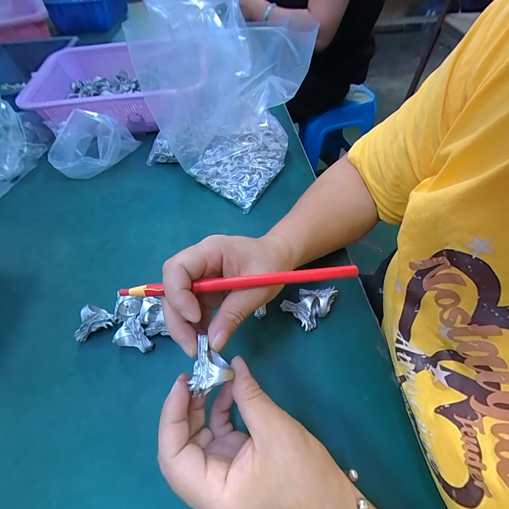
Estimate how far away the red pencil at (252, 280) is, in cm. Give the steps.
Opposite edges: (118, 294), (358, 271)
Actual span parallel to the image plane ≈ 17.3 cm
Span in the image = √((358 - 118)² + (294 - 271)²) = 241 px
Focal length ≈ 260 px
Distance from the camera = focal length · actual span / span in the image = 260 · 17.3 / 241 = 18.7 cm
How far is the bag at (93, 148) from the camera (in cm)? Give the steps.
Opposite edges: (52, 166), (118, 120)
Actual span parallel to the image plane ≈ 12.6 cm
Span in the image = √((118 - 52)² + (166 - 120)²) = 80 px
Distance from the camera = focal length · actual span / span in the image = 260 · 12.6 / 80 = 41.0 cm
